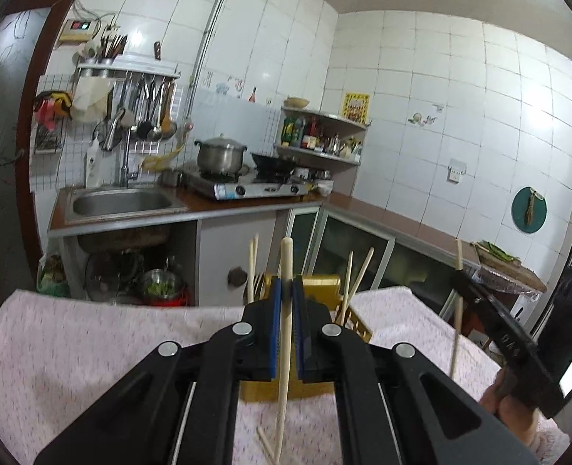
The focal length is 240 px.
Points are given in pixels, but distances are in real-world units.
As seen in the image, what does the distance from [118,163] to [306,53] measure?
1.75m

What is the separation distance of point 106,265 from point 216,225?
70.3 cm

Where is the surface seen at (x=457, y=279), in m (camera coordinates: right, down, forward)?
(0.163, 0.046, 0.180)

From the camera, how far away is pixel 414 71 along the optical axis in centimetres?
143.0

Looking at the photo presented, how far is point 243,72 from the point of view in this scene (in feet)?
4.44

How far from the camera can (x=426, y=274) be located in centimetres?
123.7

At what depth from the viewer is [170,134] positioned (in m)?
1.14

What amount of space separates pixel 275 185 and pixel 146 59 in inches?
41.53

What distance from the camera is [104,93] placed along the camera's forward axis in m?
0.70

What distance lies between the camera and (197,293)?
109.4cm

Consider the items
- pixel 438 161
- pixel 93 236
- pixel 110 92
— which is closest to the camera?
pixel 93 236

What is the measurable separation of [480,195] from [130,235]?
2.13 meters

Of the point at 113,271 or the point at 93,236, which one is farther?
the point at 113,271

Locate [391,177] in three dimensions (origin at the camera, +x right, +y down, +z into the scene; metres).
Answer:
(0.864, -0.447, 1.769)

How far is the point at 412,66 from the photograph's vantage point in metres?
1.42

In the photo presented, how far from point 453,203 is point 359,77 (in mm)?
1372

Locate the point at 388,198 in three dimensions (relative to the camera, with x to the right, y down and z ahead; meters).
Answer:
(0.845, -0.271, 1.817)

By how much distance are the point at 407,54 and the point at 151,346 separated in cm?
239.2

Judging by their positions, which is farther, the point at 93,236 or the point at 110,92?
the point at 110,92

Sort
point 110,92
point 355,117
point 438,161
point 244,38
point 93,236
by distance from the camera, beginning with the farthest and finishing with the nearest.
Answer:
point 355,117 → point 438,161 → point 244,38 → point 110,92 → point 93,236

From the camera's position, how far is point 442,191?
1515mm

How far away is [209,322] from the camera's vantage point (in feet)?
1.29

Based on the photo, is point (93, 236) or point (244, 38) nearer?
point (93, 236)
